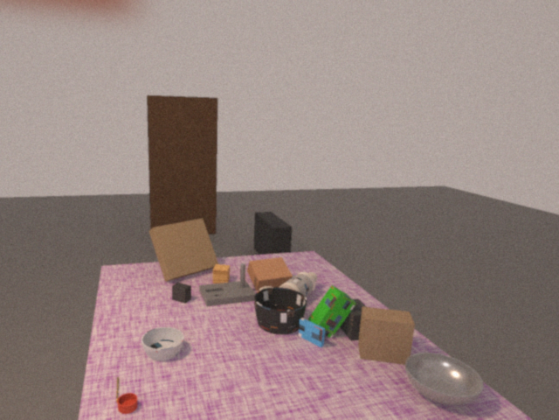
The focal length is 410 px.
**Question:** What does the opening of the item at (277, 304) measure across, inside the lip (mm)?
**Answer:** 109 mm

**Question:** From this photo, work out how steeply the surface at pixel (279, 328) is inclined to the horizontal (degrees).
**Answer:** 77 deg

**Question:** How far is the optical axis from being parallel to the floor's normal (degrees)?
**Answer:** 76 deg

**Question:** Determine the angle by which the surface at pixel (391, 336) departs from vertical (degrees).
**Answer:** 0 deg

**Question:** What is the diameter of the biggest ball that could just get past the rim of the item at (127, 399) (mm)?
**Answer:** 27 mm

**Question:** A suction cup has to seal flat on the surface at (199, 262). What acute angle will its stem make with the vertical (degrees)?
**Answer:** 56 deg

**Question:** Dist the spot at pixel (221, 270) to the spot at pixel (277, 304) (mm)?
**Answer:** 203 mm

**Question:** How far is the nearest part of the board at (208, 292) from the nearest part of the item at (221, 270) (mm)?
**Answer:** 21 mm

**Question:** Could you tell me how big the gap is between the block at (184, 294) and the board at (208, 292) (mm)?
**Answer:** 28 mm

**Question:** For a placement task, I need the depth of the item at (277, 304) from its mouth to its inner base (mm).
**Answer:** 54 mm

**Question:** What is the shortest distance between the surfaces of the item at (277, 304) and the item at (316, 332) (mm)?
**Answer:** 7 mm

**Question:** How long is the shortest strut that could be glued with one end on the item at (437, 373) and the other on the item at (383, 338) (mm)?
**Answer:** 16 mm

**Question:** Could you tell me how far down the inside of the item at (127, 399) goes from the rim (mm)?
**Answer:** 11 mm

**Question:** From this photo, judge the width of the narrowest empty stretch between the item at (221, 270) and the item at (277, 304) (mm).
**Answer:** 174 mm

